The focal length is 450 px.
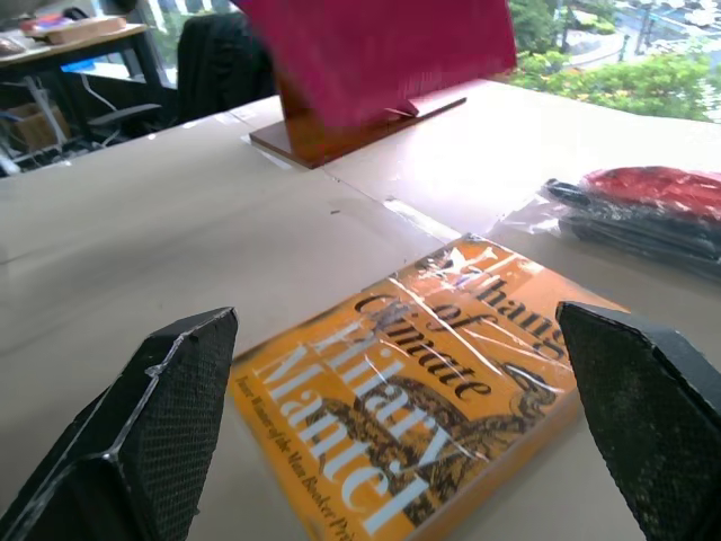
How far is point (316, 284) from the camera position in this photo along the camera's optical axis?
13.50 inches

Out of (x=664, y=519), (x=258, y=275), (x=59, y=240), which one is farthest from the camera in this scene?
(x=59, y=240)

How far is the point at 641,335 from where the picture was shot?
0.240ft

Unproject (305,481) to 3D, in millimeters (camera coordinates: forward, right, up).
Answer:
(206, -23, -98)

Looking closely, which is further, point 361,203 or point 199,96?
point 199,96

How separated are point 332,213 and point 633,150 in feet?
1.015

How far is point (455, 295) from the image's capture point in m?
0.282

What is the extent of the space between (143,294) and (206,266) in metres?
0.055

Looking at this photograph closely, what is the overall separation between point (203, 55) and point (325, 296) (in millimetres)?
894

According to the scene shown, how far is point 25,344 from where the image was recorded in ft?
1.102

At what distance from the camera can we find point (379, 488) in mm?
198

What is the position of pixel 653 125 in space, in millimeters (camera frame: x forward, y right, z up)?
(480, 329, 161)

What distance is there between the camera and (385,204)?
42.0cm

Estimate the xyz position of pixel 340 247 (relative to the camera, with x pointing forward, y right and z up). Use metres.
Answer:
(0.377, -0.011, 0.021)

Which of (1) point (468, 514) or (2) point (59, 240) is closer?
(1) point (468, 514)

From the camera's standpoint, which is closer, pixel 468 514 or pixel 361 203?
pixel 468 514

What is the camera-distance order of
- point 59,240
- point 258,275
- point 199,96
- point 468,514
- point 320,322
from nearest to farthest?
point 468,514 < point 320,322 < point 258,275 < point 59,240 < point 199,96

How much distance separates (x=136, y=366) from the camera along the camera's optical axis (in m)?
0.070

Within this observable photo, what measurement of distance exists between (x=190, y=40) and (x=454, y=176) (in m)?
0.854

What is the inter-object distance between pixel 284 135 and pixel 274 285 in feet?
0.995

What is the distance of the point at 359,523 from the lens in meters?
0.188

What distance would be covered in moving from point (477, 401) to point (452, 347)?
36 mm

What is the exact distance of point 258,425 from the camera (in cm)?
23.3
